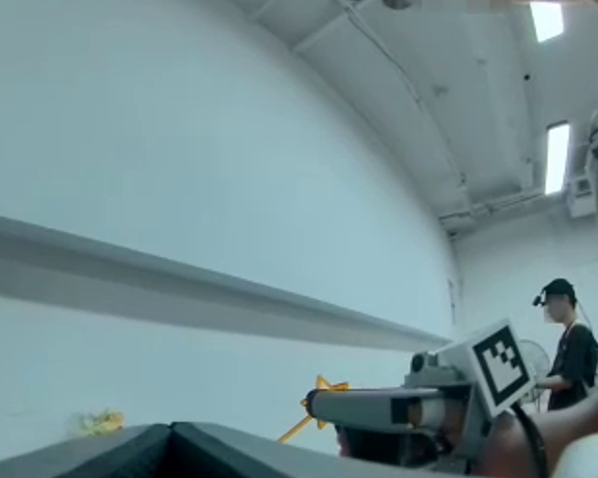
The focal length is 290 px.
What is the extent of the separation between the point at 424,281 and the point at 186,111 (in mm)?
2486

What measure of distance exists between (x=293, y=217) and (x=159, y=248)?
637 mm

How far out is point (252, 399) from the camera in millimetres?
988

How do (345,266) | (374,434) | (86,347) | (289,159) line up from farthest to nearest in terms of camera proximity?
1. (345,266)
2. (289,159)
3. (86,347)
4. (374,434)

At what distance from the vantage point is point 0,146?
40.7 centimetres

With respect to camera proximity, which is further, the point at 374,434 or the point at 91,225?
the point at 91,225

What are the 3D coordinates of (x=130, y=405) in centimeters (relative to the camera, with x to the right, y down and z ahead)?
(-43.0, 46.0, 62.0)

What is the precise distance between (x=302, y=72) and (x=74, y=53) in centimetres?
149.5

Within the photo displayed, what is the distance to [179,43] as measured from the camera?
1006 millimetres

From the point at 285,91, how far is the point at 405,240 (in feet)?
4.97

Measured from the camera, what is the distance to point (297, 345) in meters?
1.27

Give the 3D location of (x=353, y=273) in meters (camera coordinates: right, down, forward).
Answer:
(0.270, 0.168, 1.527)

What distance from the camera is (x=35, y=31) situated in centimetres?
53.7

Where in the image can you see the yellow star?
(328, 386)

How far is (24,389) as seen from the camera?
0.41m

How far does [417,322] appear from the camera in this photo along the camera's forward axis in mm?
2293

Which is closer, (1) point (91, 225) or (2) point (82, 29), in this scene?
(1) point (91, 225)

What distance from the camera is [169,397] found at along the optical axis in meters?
0.72
